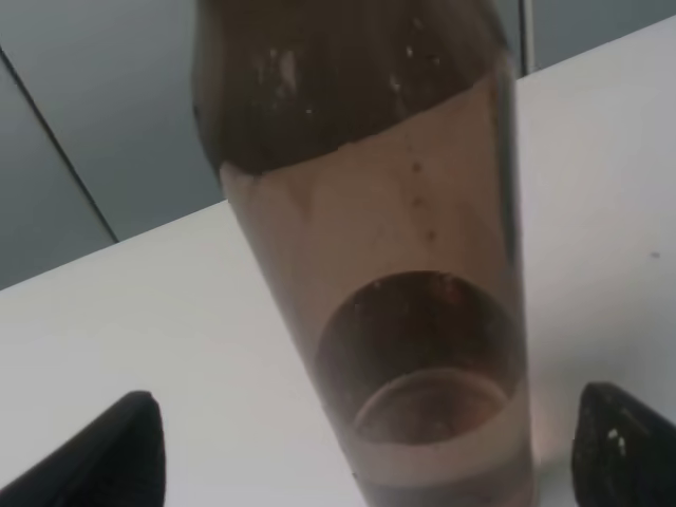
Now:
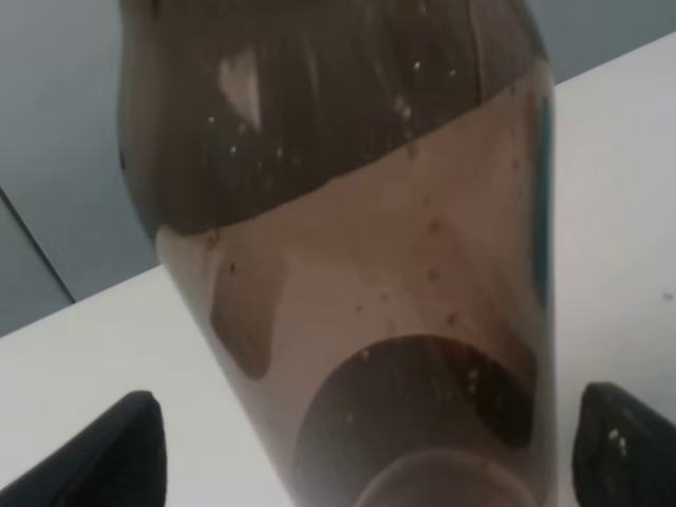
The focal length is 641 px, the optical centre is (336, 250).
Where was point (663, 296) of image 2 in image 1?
[651, 255]
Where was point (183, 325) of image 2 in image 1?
[219, 264]
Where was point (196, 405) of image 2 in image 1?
[230, 331]
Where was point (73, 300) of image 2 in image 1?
[116, 243]
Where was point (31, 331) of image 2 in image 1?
[84, 264]
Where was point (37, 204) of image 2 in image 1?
[86, 152]
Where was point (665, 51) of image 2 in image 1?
out of view
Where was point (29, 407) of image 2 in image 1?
[84, 328]
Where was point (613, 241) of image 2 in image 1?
[611, 204]
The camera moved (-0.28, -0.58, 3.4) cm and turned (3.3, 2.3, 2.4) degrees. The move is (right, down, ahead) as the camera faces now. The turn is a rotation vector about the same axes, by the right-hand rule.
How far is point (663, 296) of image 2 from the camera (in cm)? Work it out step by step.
Same point in image 1: (651, 255)
Lens distortion: small
Without the rotation = (651, 255) rotated by (-3.3, -2.3, -2.4) degrees = (621, 279)
Parallax in x = 621 − 663 = -42 px
Pixels from centre = 621 − 336 = 285 px
Depth = (focal length × move right − pixels from centre × move ahead) ÷ parallax = (641 × (-0.28) − 285 × 3.4) ÷ (-42) = (-179.48 − 969) ÷ (-42) = -1148.48 ÷ (-42) = 27.3 cm
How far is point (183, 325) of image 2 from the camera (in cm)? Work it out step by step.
Same point in image 1: (219, 264)
Lens distortion: small
Without the rotation = (219, 264) rotated by (-3.3, -2.3, -2.4) degrees = (193, 307)
Parallax in y = 307 − 325 = -18 px
Pixels from centre = 307 − 250 = 57 px
Depth = (focal length × move down − pixels from centre × move ahead) ÷ parallax = (641 × (-0.58) − 57 × 3.4) ÷ (-18) = (-371.78 − 193.8) ÷ (-18) = -565.58 ÷ (-18) = 31.4 cm
